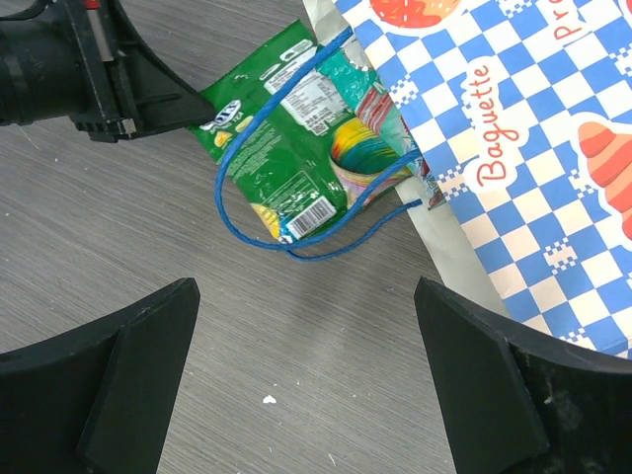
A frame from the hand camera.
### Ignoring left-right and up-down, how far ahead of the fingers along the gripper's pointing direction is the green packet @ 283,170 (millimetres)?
Approx. 155mm

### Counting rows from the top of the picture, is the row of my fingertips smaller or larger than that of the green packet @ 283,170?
Larger

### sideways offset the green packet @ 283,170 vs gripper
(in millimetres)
Left by 19mm

